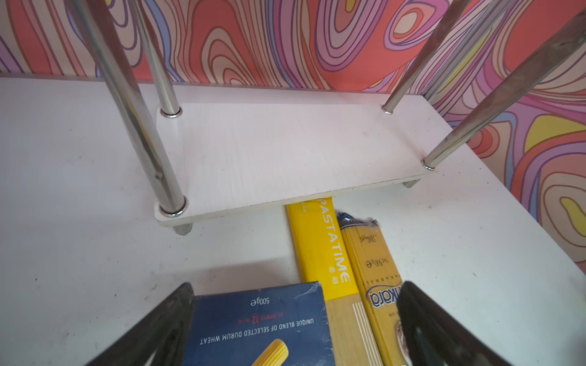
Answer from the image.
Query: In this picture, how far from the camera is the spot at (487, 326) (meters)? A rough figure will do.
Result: 0.33 meters
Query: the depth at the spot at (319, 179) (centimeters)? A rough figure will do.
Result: 33 centimeters
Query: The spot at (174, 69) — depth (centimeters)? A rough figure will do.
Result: 47 centimeters
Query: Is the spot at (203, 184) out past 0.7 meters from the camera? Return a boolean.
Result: false
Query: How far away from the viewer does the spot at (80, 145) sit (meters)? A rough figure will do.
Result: 0.32 meters
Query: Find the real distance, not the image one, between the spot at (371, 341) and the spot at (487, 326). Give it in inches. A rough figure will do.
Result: 9 inches
